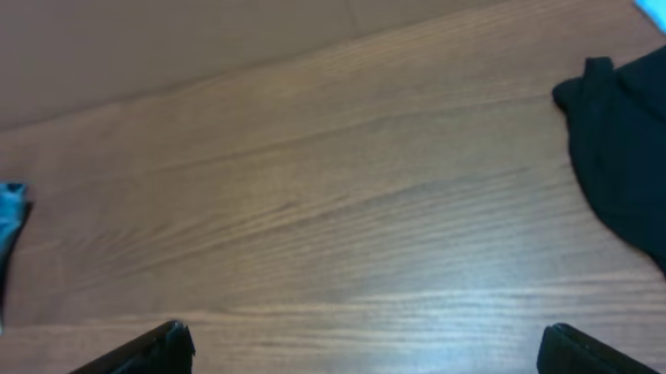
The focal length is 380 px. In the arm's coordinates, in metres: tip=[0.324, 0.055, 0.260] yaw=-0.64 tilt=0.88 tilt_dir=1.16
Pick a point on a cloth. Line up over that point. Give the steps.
Cloth: at (651, 109)
Where the gripper would land: (445, 363)
Gap right in the picture ≈ 0.221 m
Gap up in the picture ≈ 0.229 m
Picture right, in the arm's axes = (cos(yaw), sin(yaw)) = (cos(-0.64), sin(-0.64)) = (0.802, -0.597)
Picture up, in the arm's axes = (-sin(yaw), cos(yaw)) = (0.597, 0.802)
Move = gap right · picture right + gap up · picture up = 0.221 · (0.802, -0.597) + 0.229 · (0.597, 0.802) = (0.314, 0.052) m
Goal = tip + move = (0.324, 0.055) + (0.314, 0.052) = (0.638, 0.107) m
Distance to move = √(0.314² + 0.052²) = 0.318 m
Lined up before the move (within 0.02 m)? 0.318 ≥ 0.02, so no
